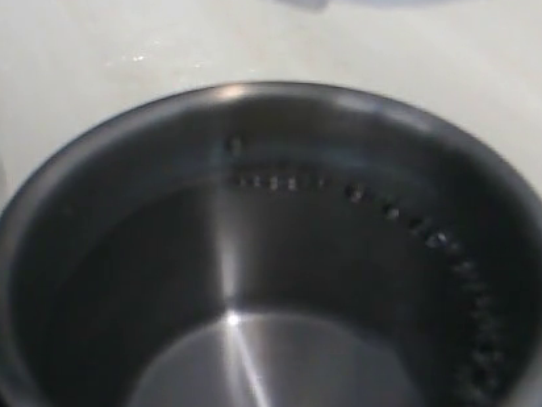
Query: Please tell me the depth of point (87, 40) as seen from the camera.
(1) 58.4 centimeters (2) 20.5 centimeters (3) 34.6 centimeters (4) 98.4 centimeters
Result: 3
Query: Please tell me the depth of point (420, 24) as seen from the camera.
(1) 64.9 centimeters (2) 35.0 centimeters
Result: 2
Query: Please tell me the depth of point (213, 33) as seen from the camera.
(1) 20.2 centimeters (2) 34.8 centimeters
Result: 2
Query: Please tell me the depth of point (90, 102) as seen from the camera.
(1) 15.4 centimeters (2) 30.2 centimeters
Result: 2
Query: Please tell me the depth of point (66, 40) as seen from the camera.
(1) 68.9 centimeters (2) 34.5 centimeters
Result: 2
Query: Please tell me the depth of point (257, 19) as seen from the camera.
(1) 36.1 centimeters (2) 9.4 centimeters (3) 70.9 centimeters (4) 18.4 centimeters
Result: 1
